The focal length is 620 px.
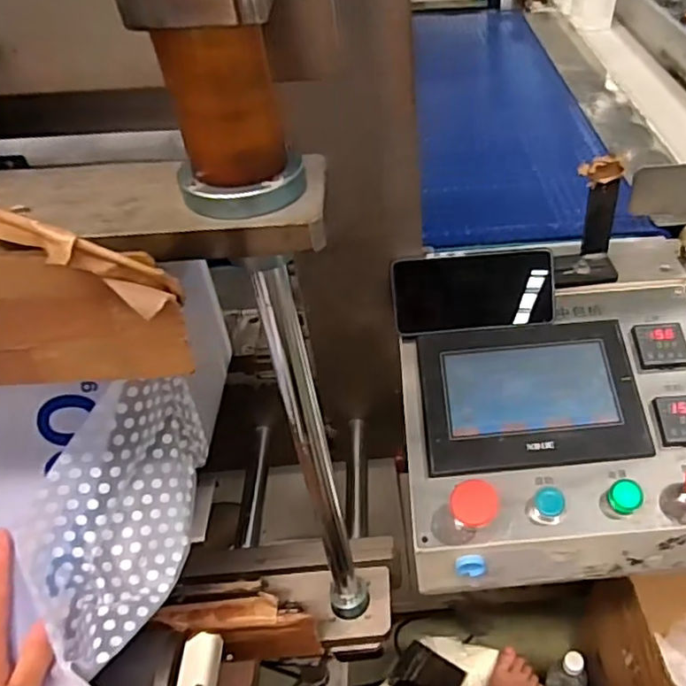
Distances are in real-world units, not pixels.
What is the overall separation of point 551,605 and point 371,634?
74.9 centimetres

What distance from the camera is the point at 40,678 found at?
416 mm

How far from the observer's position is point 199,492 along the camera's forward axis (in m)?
0.514

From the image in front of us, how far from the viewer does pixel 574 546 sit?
1.703 ft

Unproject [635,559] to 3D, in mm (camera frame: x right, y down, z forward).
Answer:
(273, 200, 529)

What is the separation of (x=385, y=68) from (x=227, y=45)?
305 mm

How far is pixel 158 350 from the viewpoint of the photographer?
12.10 inches

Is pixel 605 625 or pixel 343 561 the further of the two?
pixel 605 625

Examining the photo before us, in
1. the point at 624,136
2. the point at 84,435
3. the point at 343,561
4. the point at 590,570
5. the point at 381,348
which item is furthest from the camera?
the point at 624,136

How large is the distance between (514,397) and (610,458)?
104 millimetres

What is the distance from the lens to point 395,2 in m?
0.482

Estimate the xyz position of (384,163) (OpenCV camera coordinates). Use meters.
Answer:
(0.043, -0.158, 0.561)

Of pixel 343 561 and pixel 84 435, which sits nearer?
pixel 84 435

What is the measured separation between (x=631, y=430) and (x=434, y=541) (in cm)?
20.7

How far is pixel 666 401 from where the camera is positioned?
548 millimetres

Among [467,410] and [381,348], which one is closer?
[467,410]

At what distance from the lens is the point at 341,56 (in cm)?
51.2

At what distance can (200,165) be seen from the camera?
274 mm

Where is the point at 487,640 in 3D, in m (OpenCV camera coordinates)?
(0.304, 0.610, 1.217)

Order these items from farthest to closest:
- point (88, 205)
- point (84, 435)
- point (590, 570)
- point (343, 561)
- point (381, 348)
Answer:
point (381, 348) > point (590, 570) > point (343, 561) > point (84, 435) > point (88, 205)

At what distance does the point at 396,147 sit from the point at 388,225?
72mm

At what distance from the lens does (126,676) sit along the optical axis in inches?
16.68

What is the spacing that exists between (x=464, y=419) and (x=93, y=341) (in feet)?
1.165
